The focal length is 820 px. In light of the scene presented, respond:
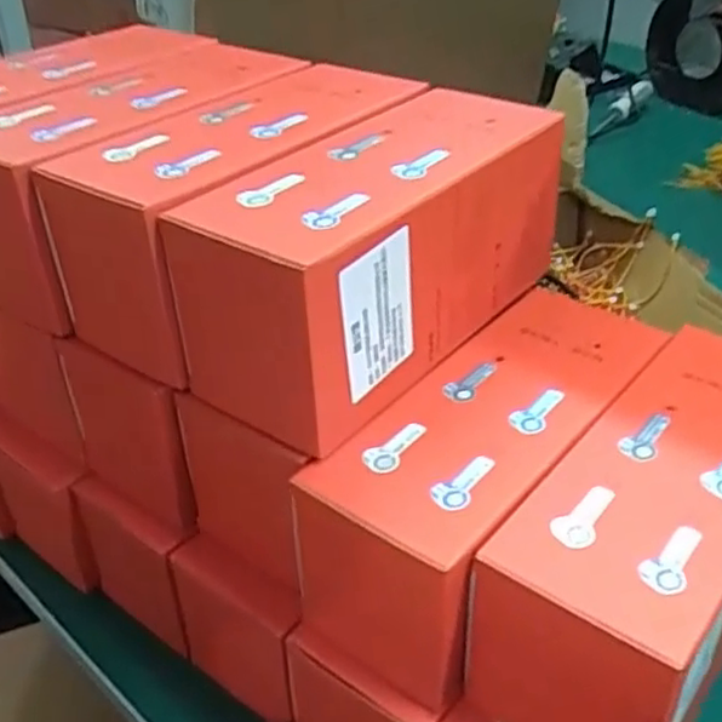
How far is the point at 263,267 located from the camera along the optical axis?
0.948 feet

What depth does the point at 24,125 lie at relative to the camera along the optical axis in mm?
375

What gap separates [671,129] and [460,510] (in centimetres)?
87.2

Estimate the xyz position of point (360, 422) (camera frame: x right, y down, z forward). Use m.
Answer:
(0.000, 0.024, 0.327)

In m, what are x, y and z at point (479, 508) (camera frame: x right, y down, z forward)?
(0.043, 0.054, 0.298)

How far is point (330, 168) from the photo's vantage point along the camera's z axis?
1.137 ft

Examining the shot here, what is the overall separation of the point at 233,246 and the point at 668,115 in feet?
2.987

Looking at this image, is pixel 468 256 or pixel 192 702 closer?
pixel 468 256

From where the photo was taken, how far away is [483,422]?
1.102 ft

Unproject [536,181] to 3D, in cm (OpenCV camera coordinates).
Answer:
(8.1, -8.3, 37.9)

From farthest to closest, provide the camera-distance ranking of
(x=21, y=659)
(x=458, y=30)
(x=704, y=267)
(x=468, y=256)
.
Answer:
(x=458, y=30) → (x=21, y=659) → (x=704, y=267) → (x=468, y=256)

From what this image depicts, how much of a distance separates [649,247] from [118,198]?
0.485 meters

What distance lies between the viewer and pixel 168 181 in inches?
12.87

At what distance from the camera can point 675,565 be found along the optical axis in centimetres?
27.1

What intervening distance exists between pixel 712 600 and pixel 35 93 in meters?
0.379

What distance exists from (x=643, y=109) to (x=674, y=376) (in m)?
0.818

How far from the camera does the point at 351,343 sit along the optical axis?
1.014ft

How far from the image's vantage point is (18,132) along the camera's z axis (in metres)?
0.372

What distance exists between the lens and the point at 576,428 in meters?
0.332

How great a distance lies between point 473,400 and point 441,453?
3.6cm

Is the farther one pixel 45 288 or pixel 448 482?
pixel 45 288

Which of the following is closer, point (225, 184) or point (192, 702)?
point (225, 184)

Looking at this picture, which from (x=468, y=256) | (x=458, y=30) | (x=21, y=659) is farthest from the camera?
(x=458, y=30)
